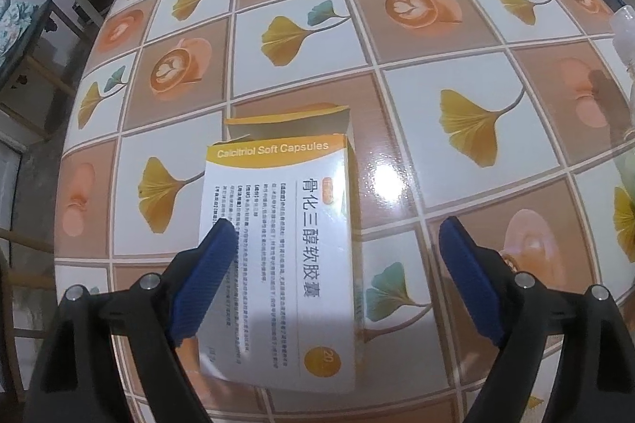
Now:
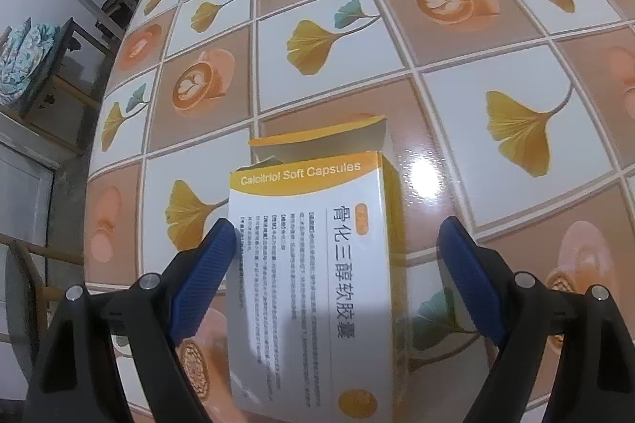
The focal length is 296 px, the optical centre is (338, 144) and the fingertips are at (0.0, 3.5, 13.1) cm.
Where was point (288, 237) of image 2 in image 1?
[260, 205]
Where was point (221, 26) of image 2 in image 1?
[201, 16]
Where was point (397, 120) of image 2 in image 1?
[358, 110]
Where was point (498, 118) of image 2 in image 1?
[450, 113]
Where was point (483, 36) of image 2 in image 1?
[443, 41]
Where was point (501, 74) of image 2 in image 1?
[457, 75]
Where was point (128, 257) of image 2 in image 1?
[100, 232]
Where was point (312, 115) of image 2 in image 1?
[280, 102]
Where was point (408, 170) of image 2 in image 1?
[365, 155]
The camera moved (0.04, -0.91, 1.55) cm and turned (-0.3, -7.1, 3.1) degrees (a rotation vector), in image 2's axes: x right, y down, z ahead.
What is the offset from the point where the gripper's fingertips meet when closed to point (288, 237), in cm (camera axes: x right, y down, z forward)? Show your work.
In image 1: (260, 205)
Lens distortion: small
With the camera's turn undone = (260, 205) rotated by (0.3, 7.1, -3.1) degrees = (301, 205)
Shift in y = 205 - 237 = -32 px
Pixels from centre = 205 - 144 = 61 px
Depth = (focal length × move down - pixels from centre × move ahead) / shift = (296 × (-0.91) - 61 × 1.55) / (-32) = (-269.36 - 94.55) / (-32) = -363.91 / (-32) = 11.4 cm
Right of the camera = (x - centre x) × depth / focal length = (288 - 338) × 11.4 / 296 = -1.9 cm
Down from the camera = (y - centre y) × depth / focal length = (237 - 144) × 11.4 / 296 = 3.6 cm
Offset = (right, down, depth) - fingertips = (-1.9, 3.6, 11.4) - (0.0, 3.5, 13.1) = (-1.9, 0.1, -1.7) cm
Between the fingers? maybe
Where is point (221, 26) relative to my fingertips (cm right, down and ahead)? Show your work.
In image 1: (201, 16)
Lens distortion: too large to triangulate
Depth by eye ≈ 22.8 cm
Right of the camera ≈ -10.1 cm
Down from the camera ≈ -10.2 cm
Offset = (right, down, depth) - fingertips = (-10.1, -10.2, 22.8) - (0.0, 3.5, 13.1) = (-10.1, -13.7, 9.7) cm
Between the fingers? no
